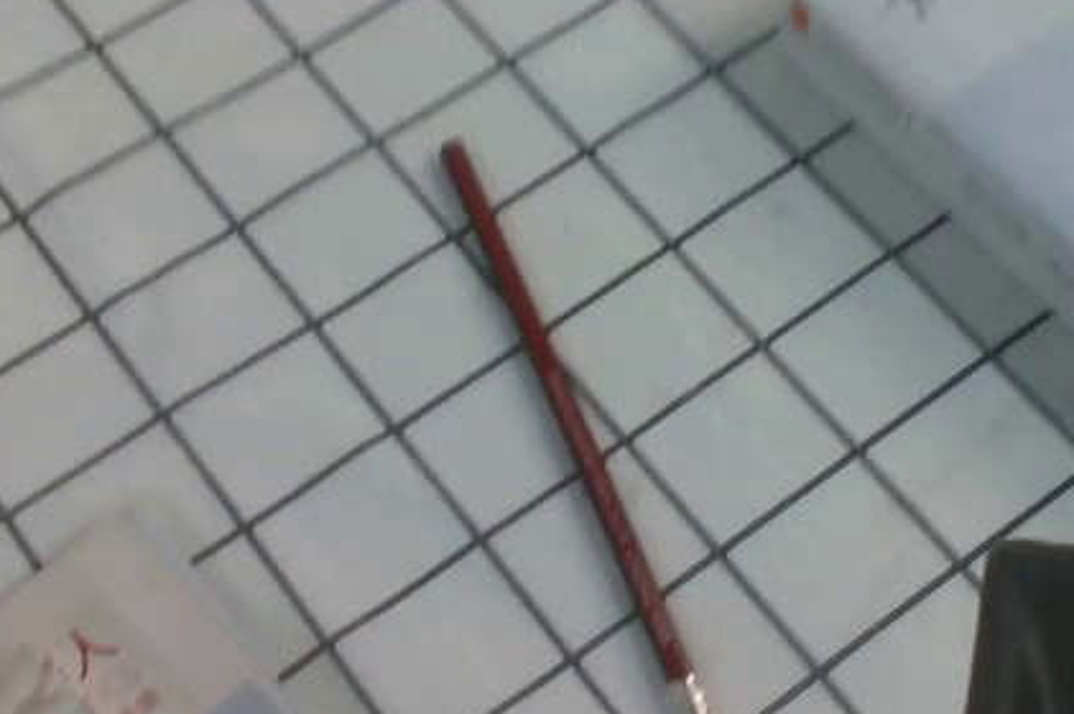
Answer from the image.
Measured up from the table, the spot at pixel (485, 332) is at 0 mm.
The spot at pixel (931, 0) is 35 mm above the table.
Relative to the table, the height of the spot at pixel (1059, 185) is 34 mm.
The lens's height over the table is 387 mm.
